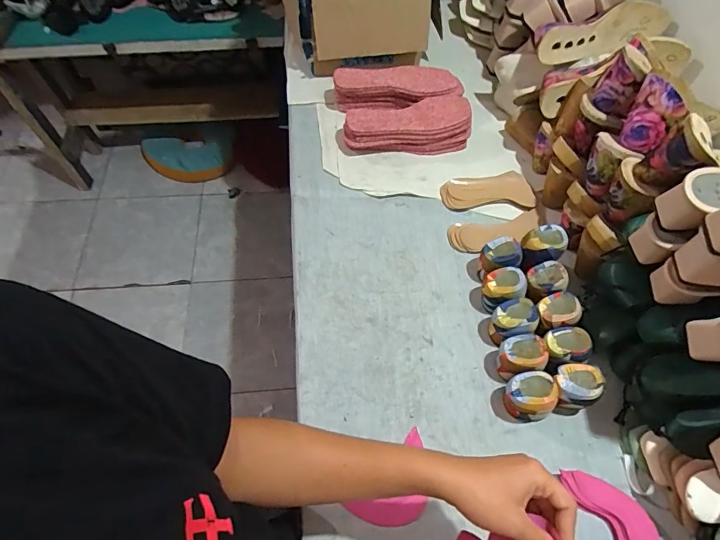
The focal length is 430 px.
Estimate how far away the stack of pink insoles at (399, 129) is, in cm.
83.4
